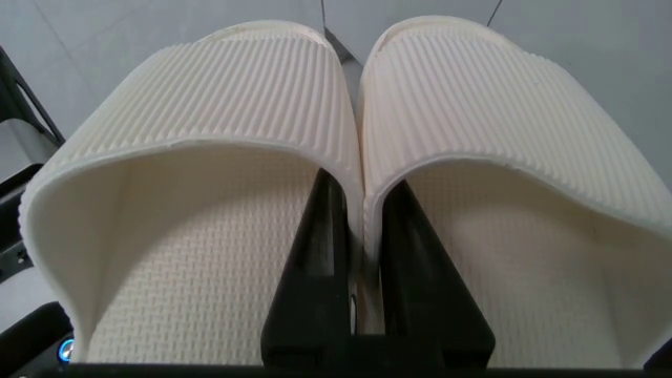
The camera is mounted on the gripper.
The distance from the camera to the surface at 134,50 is seven hundred fifty-three millimetres.
